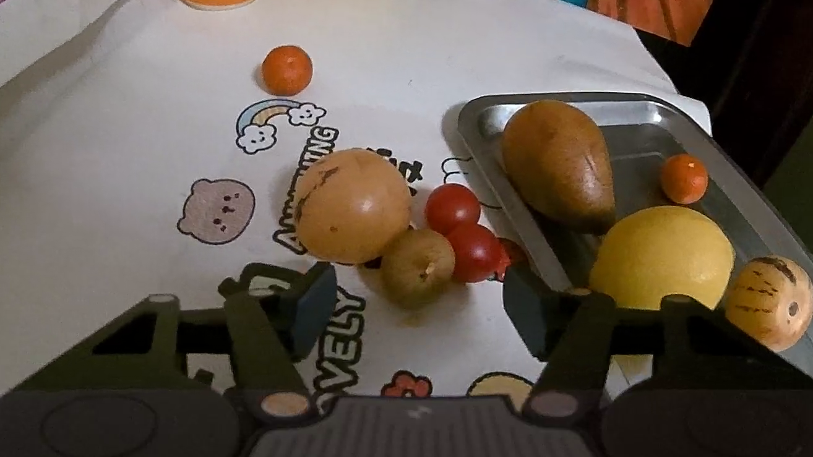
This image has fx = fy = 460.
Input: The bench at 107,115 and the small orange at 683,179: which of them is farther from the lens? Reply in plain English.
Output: As for the bench at 107,115 and the small orange at 683,179, the farther away is the small orange.
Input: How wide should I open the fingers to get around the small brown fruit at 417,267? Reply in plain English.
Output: The real width of the small brown fruit at 417,267 is roughly 3.2 centimetres.
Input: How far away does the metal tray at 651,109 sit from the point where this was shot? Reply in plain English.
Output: Measured from the camera, the metal tray at 651,109 is 32.6 centimetres away.
